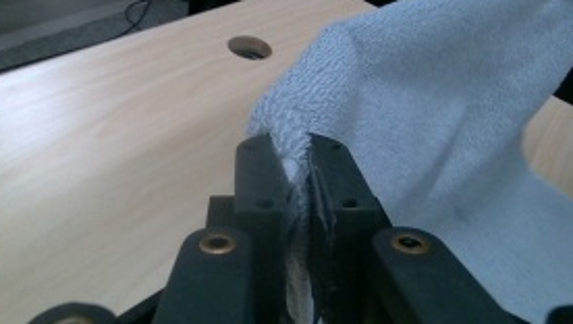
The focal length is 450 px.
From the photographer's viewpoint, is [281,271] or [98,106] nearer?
[281,271]

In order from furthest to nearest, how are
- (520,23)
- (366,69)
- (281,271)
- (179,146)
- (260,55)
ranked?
(260,55), (179,146), (520,23), (366,69), (281,271)

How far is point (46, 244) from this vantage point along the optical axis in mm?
267

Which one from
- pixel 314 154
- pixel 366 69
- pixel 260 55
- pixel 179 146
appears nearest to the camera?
pixel 314 154

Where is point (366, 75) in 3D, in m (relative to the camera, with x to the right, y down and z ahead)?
(0.035, -0.038, 0.202)

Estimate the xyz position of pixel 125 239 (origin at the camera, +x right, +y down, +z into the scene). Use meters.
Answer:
(-0.104, 0.050, 0.284)

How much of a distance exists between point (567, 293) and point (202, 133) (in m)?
0.289

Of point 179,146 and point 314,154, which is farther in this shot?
point 179,146

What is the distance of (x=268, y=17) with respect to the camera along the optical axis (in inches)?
21.60

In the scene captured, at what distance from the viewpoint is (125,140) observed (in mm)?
345

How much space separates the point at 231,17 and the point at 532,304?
0.409 m

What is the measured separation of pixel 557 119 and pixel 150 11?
5.507ft

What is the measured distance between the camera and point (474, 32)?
247 mm

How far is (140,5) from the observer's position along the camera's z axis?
184.6 cm

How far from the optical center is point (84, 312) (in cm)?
5.9

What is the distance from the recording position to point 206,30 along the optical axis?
493mm

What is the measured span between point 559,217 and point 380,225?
1.216 feet

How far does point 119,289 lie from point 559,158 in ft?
1.404

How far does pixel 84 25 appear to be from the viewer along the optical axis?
1625 mm

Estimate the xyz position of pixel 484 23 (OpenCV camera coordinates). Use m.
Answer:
(0.107, -0.075, 0.252)

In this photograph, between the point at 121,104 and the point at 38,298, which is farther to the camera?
the point at 121,104

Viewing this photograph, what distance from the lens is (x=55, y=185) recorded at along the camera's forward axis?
0.298 metres

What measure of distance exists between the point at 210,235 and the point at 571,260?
1.188 feet
